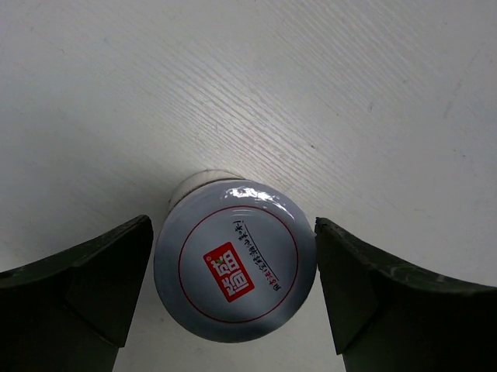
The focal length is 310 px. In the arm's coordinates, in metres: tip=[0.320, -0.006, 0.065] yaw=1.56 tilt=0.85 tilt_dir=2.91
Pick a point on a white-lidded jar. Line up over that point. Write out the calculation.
White-lidded jar: at (235, 264)
Where the gripper would land: (231, 223)
Error right in the image ≈ -0.007 m
Error up in the image ≈ -0.007 m
Image right, in the arm's axes = (cos(yaw), sin(yaw)) = (cos(1.56), sin(1.56)) = (0.011, 1.000)
Image up, in the arm's axes = (-sin(yaw), cos(yaw)) = (-1.000, 0.011)
Move = error right × image right + error up × image up = -0.007 × (0.011, 1.000) + (-0.007) × (-1.000, 0.011) = (0.007, -0.007) m
Goal = tip + move = (0.320, -0.006) + (0.007, -0.007) = (0.327, -0.013) m
Distance to move = √(0.007² + (-0.007)²) = 0.010 m
Lined up to begin with (within 0.02 m)? 0.010 < 0.02, so yes
